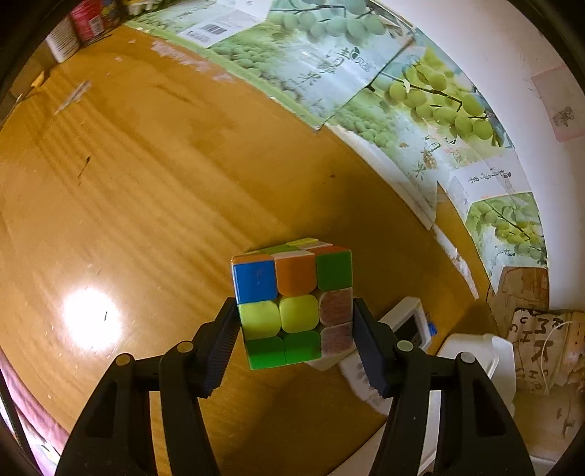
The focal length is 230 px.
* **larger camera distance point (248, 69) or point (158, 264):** point (248, 69)
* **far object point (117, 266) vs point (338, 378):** point (338, 378)
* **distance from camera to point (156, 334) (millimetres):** 132
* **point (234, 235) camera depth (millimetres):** 154
